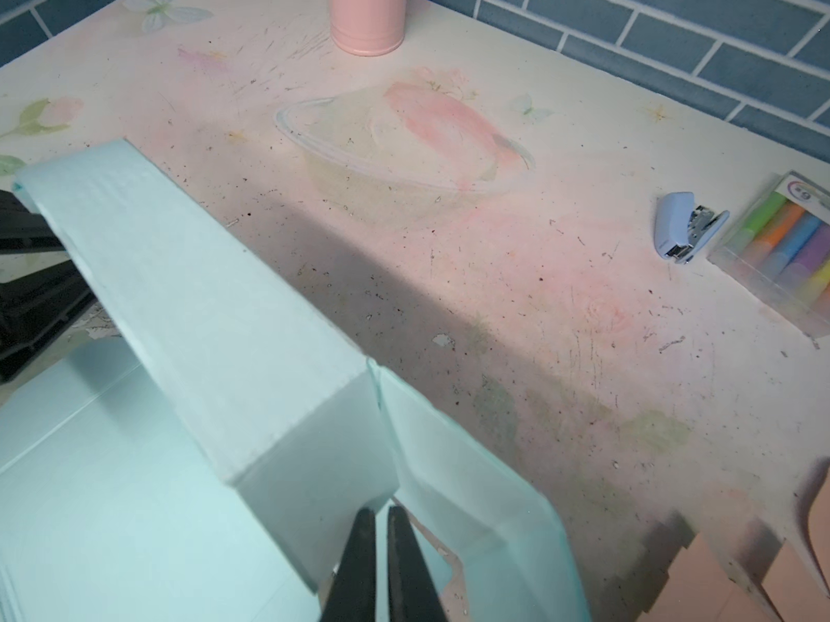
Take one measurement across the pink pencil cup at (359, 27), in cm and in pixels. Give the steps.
Physical span ≈ 8.7 cm
Edges: (331, 27), (404, 27)
Apparent span = 404 - 331 = 73 px
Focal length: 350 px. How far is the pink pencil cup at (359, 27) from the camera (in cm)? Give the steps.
Distance from the camera = focal length × physical span / apparent span = 350 × 8.7 / 73 = 41.7 cm
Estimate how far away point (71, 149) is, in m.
0.355
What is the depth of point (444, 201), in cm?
34.2
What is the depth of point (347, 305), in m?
0.293
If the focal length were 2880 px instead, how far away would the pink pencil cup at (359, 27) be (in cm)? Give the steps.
Distance from the camera = focal length × physical span / apparent span = 2880 × 8.7 / 73 = 343.2 cm
